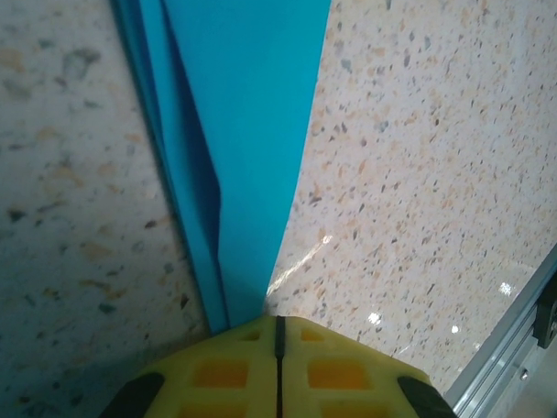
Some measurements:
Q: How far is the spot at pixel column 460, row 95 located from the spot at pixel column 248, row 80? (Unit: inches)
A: 3
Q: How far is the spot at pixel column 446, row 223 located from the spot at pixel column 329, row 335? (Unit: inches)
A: 3
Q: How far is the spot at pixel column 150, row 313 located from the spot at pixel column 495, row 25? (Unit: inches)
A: 5
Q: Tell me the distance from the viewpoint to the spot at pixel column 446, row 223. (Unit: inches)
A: 6
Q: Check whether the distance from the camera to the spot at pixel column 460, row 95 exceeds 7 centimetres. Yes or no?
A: Yes.
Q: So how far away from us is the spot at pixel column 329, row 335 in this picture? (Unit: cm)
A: 8
